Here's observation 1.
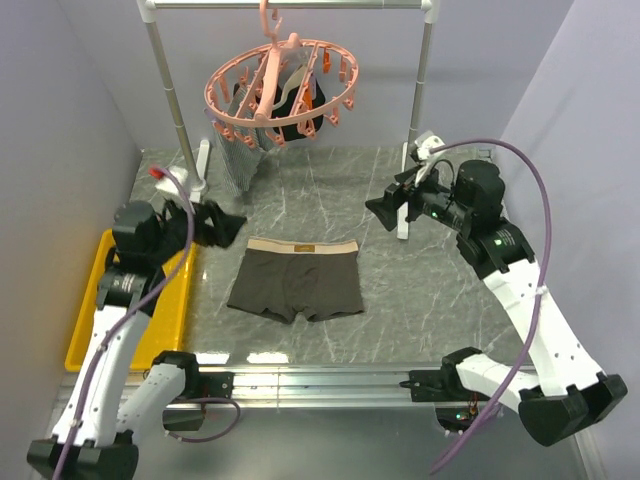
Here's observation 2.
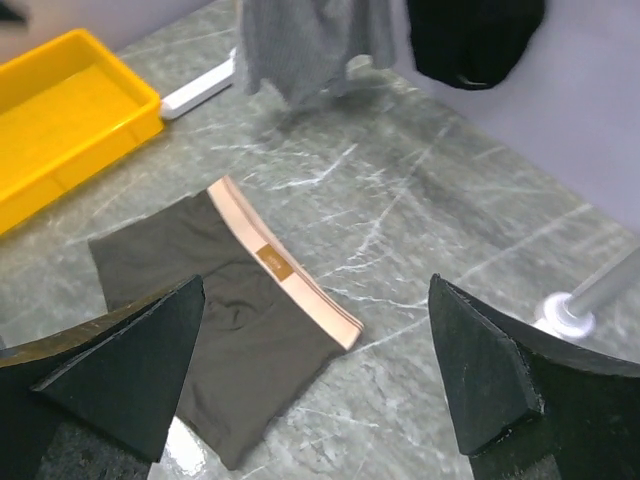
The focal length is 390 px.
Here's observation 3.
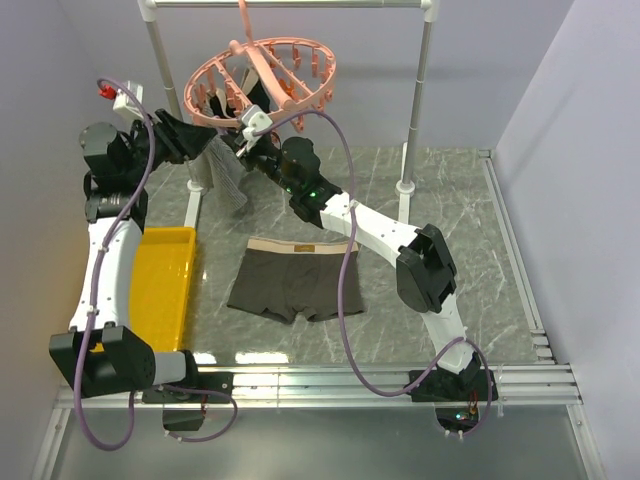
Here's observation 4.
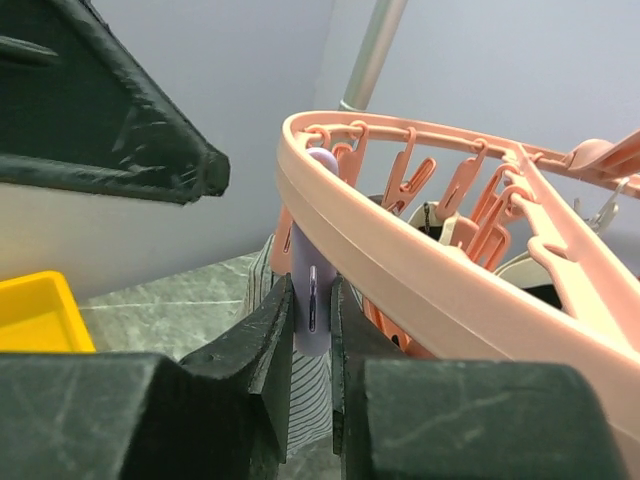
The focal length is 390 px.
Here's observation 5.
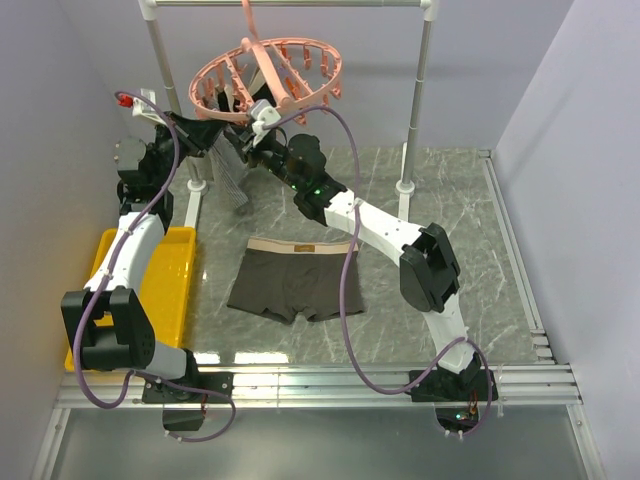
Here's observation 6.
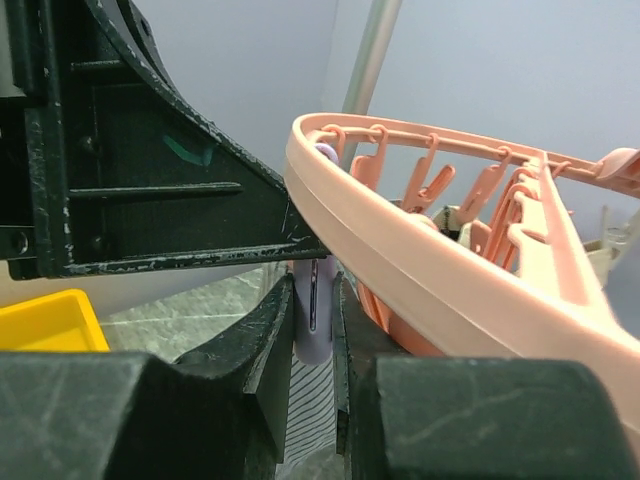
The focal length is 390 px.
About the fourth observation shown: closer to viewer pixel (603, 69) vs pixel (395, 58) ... Pixel (603, 69)
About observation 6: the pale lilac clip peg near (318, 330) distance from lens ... 13 centimetres
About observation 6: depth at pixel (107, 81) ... 12 centimetres
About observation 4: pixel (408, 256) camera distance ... 9 centimetres
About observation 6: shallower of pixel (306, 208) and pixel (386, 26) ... Pixel (306, 208)
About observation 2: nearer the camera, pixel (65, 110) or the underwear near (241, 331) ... The underwear near (241, 331)
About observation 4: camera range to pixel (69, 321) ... 45 centimetres
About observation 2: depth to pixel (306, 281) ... 51 centimetres
